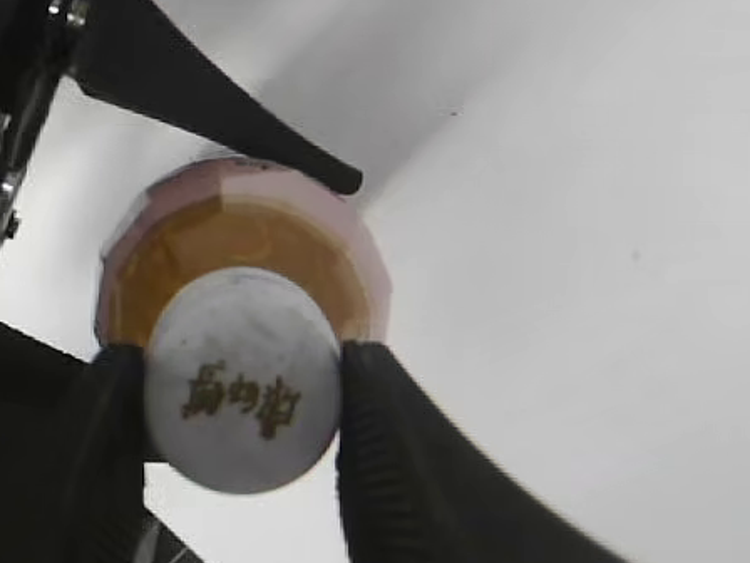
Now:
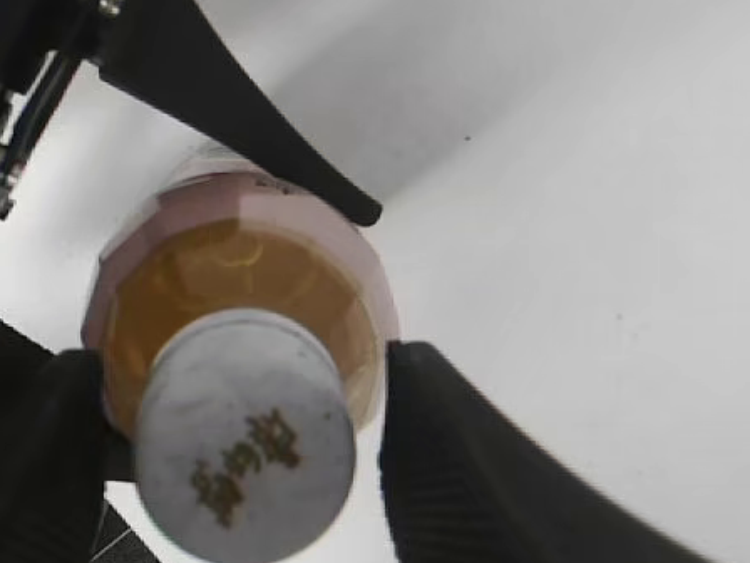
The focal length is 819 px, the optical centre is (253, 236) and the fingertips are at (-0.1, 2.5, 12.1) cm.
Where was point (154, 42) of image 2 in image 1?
[123, 47]
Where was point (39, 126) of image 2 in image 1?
[28, 141]
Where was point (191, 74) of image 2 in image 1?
[160, 72]
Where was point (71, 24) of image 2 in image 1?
[42, 40]
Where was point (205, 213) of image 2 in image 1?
[189, 195]
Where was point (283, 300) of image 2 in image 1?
[269, 260]
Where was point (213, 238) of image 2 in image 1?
[199, 218]
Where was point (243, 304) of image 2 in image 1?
[232, 265]
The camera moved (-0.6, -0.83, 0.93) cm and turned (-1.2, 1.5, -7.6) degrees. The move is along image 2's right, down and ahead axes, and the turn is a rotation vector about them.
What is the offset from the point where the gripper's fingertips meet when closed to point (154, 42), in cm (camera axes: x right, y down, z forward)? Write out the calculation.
Same point in image 1: (123, 47)
Lens distortion: small
Without the rotation = (123, 47) rotated by (1.2, -1.5, 7.6) degrees = (128, 11)
Shift in y = 11 - 42 = -31 px
Pixels from centre = 11 - 236 = -225 px
Depth = (focal length * move down - pixels from centre * move ahead) / shift = (819 * (-0.83) - (-225) * 0.93) / (-31) = (-679.77 - (-209.25)) / (-31) = -470.52 / (-31) = 15.2 cm
Right of the camera = (x - centre x) * depth / focal length = (154 - 253) * 15.2 / 819 = -1.8 cm
Down from the camera = (y - centre y) * depth / focal length = (42 - 236) * 15.2 / 819 = -3.6 cm
From the fingertips = (right, down, depth) - fingertips = (-1.8, -3.6, 15.2) - (-0.1, 2.5, 12.1) = (-1.7, -6.1, 3.1) cm
Between the fingers? no
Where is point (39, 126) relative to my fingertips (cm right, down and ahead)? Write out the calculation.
Same point in image 1: (28, 141)
Lens distortion: small
Without the rotation = (28, 141) rotated by (1.2, -1.5, 7.6) degrees = (20, 92)
Shift in y = 92 - 126 = -34 px
Pixels from centre = 92 - 236 = -144 px
Depth = (focal length * move down - pixels from centre * move ahead) / shift = (819 * (-0.83) - (-144) * 0.93) / (-34) = (-679.77 - (-133.92)) / (-34) = -545.85 / (-34) = 16.1 cm
Right of the camera = (x - centre x) * depth / focal length = (39 - 253) * 16.1 / 819 = -4.2 cm
Down from the camera = (y - centre y) * depth / focal length = (126 - 236) * 16.1 / 819 = -2.2 cm
From the fingertips = (right, down, depth) - fingertips = (-4.2, -2.2, 16.1) - (-0.1, 2.5, 12.1) = (-4.1, -4.7, 4.0) cm
Between the fingers? no
